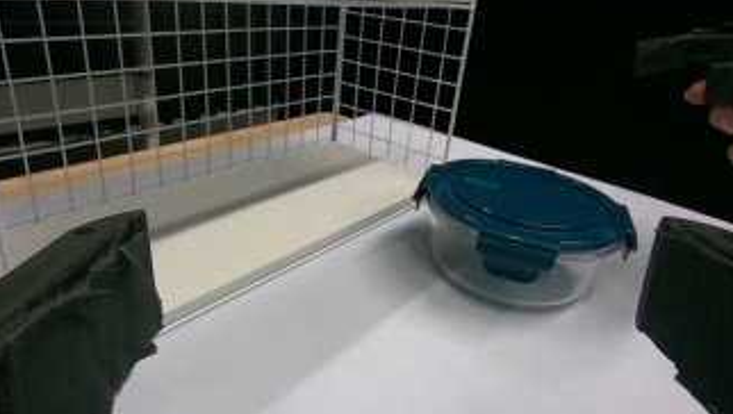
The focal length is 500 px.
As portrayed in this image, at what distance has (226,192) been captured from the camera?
17.38 inches

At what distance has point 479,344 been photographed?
320 mm

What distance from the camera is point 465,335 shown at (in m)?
0.326

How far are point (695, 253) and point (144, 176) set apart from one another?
47.1 centimetres

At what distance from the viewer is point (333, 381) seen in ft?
0.906

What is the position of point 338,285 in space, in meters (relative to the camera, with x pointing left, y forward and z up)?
(0.021, 0.359, -0.057)

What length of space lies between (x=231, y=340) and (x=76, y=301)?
0.247 meters

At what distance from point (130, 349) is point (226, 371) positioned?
0.698 feet

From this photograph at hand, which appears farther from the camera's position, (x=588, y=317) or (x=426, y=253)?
(x=426, y=253)

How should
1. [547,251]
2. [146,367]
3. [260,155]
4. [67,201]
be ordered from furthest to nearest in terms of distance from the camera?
[260,155], [67,201], [547,251], [146,367]

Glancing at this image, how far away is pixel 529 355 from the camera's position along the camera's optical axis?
1.033 feet

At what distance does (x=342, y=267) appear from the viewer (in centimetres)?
38.3

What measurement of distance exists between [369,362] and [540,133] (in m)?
0.618

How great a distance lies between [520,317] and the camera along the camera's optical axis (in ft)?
1.154

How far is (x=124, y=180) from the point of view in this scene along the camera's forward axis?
0.453 metres

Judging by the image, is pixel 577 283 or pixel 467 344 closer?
pixel 467 344

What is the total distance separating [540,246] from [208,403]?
214 millimetres

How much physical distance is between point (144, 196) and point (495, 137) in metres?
0.607

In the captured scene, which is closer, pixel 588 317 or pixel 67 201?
pixel 588 317

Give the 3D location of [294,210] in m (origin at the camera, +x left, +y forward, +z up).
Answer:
(0.063, 0.428, -0.003)

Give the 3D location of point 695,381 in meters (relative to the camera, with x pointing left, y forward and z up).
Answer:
(-0.054, 0.081, -0.028)

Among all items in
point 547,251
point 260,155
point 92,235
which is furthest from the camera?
point 260,155

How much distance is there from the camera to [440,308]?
35.0 cm
